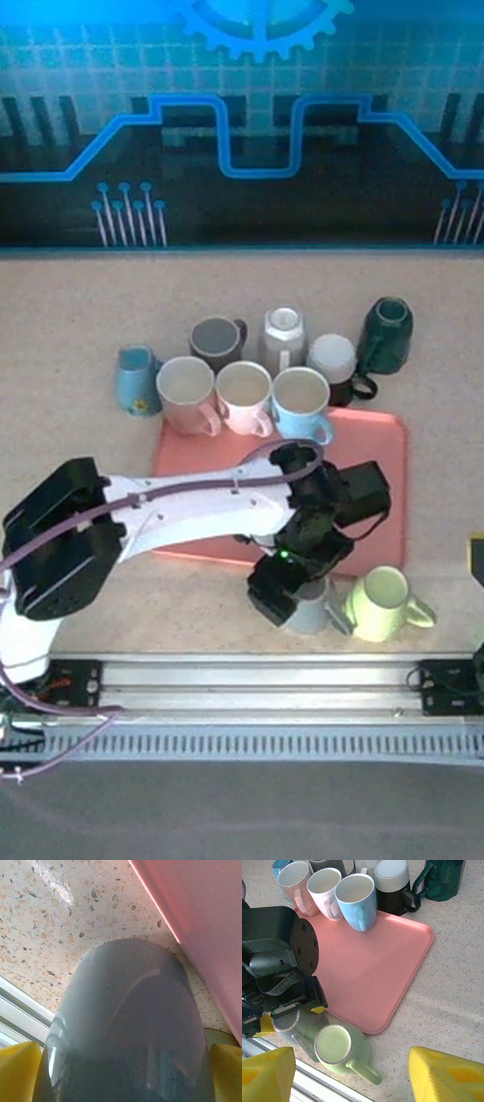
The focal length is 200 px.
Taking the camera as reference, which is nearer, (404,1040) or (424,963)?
(404,1040)

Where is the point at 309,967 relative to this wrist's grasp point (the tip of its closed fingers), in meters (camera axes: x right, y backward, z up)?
(-0.050, -0.109, 0.049)

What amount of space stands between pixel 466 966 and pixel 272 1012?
360 mm

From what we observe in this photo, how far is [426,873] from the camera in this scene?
422mm

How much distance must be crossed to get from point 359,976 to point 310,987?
0.536ft

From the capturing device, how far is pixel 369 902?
39.5cm

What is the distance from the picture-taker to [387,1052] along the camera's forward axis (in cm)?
35.6

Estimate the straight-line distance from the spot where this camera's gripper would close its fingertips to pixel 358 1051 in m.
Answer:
0.21

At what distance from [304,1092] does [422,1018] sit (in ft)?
0.84

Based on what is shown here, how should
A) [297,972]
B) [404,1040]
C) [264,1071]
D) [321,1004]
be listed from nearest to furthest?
[264,1071]
[297,972]
[321,1004]
[404,1040]

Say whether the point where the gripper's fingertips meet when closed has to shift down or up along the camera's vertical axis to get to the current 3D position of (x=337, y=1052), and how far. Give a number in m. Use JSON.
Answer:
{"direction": "down", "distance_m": 0.064}

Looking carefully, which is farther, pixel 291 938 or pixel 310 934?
pixel 310 934

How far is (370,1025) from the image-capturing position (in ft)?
1.25

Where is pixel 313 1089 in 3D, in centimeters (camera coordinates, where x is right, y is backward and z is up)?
(-9.0, -35.0, -19.8)

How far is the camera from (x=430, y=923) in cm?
45.5

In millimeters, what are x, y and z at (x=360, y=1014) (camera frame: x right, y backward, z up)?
(-5, -393, -66)

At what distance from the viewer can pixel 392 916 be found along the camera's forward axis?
1.538ft

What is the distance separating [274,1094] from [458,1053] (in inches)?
13.35

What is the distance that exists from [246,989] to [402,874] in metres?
0.36

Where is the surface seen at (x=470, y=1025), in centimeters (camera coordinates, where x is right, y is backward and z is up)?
(18.5, -35.1, -7.7)

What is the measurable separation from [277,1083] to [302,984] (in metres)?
0.21

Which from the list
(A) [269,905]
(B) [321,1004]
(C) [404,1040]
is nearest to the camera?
(B) [321,1004]

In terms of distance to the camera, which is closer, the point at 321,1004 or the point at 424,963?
the point at 321,1004

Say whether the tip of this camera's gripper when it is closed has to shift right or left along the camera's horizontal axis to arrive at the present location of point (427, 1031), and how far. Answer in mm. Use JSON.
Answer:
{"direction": "right", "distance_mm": 121}

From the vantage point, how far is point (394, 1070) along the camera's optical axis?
0.34m

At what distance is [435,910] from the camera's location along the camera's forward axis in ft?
1.53

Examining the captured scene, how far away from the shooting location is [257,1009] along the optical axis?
0.834 ft
